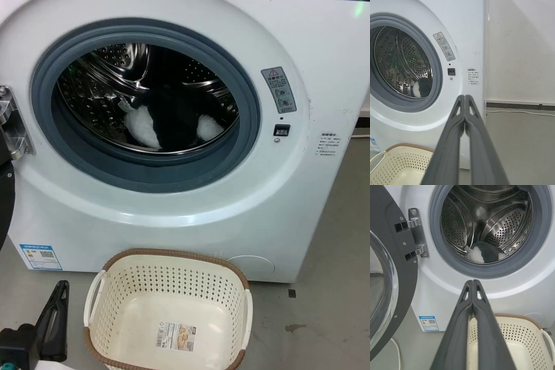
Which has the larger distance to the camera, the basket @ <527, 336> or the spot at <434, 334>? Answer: The spot at <434, 334>
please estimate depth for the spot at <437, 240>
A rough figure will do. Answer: Roughly 0.37 metres
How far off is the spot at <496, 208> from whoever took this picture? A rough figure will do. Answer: Roughly 0.63 metres
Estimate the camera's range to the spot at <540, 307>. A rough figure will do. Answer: Roughly 0.48 metres
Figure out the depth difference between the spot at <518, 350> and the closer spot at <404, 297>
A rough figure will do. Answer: Roughly 0.16 metres
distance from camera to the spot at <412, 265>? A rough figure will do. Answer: Roughly 0.35 metres
